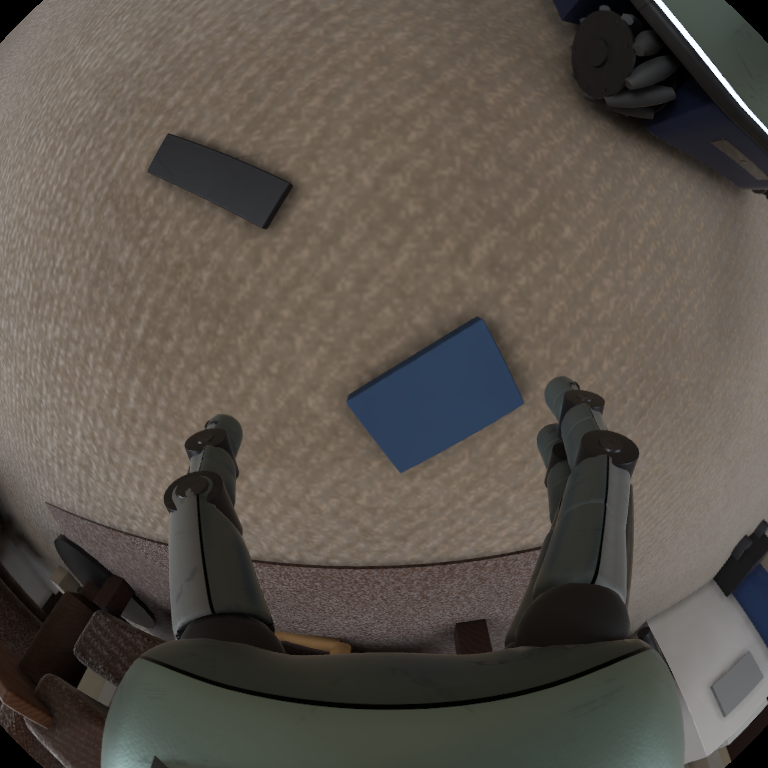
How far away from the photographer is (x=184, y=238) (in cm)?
25.3

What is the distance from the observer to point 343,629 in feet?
1.581

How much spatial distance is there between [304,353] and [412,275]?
12.8 cm

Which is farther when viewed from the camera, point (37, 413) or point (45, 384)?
point (37, 413)

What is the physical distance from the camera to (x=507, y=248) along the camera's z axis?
0.845 ft

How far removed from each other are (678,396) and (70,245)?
900mm

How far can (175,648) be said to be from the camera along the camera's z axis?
25 millimetres

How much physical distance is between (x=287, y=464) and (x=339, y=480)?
64mm

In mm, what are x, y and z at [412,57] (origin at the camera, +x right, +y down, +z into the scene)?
(29, -327, 185)

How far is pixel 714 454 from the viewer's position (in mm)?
350

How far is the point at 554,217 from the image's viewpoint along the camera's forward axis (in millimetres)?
243

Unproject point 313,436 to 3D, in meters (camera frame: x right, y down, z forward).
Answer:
(-0.077, 0.057, 0.329)

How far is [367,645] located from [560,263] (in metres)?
0.774

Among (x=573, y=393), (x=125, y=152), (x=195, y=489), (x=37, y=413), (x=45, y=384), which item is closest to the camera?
(x=195, y=489)

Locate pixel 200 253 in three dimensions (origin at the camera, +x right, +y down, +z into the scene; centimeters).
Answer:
(-18.8, -13.4, 25.9)

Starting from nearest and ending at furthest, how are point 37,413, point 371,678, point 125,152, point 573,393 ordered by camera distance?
point 371,678 → point 573,393 → point 125,152 → point 37,413

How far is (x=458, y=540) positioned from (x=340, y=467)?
0.202 metres

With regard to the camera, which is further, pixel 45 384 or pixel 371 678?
pixel 45 384

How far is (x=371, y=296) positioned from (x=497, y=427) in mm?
193

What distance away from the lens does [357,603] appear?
0.438 metres

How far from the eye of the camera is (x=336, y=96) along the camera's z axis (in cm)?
20.4

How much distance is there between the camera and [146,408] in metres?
0.322

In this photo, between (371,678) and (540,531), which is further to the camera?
(540,531)
